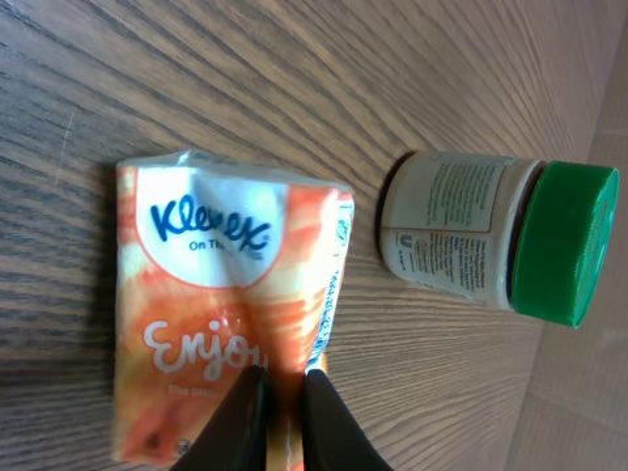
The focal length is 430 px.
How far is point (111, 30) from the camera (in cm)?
9.9
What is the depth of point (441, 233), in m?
0.178
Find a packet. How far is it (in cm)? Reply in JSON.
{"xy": [236, 229], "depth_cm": 8.7}
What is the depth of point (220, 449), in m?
0.060
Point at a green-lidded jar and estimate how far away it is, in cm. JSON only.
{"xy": [495, 223], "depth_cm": 16.4}
